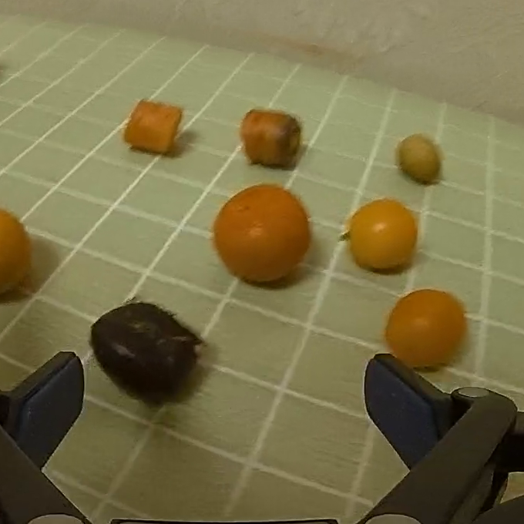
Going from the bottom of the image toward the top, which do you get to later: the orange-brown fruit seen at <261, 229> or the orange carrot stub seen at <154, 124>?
the orange carrot stub
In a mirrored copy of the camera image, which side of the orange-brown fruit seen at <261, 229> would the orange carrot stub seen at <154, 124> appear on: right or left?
right
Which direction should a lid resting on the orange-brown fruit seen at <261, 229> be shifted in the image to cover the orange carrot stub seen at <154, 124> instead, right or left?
left
